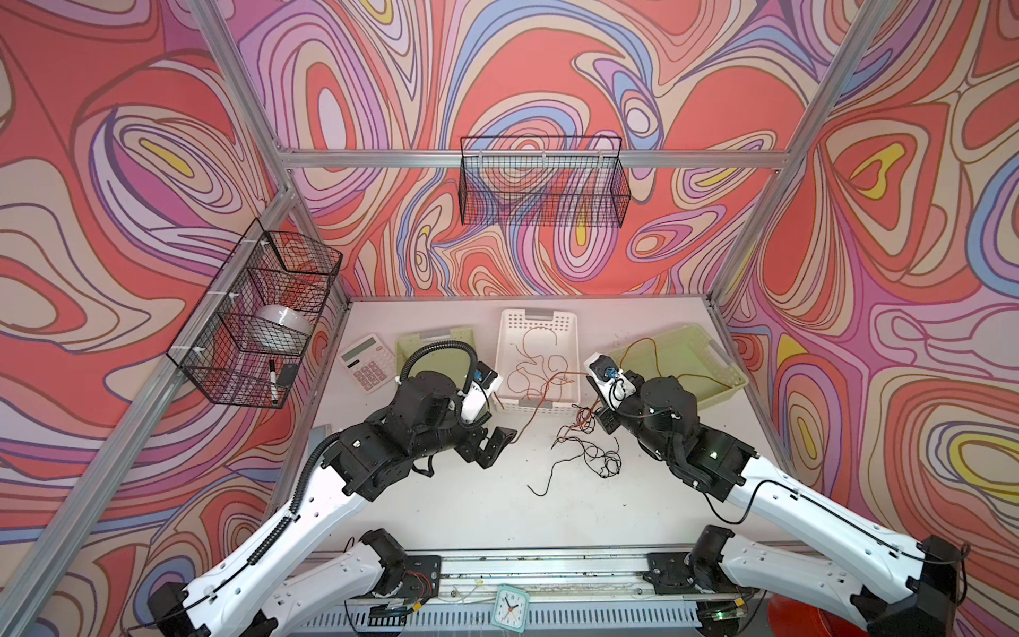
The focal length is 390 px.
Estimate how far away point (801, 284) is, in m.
0.912
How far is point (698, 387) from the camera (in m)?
1.040
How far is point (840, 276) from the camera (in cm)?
80.4
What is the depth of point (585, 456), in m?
0.879
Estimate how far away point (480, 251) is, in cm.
115.3
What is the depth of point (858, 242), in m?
0.761
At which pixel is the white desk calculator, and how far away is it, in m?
(369, 360), 1.051 m
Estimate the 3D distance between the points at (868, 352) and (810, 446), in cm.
26.7
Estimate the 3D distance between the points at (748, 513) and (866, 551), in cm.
12.4
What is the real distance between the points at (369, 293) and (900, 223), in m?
1.282
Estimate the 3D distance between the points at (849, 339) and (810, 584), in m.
0.497
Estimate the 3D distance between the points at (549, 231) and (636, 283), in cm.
35.3
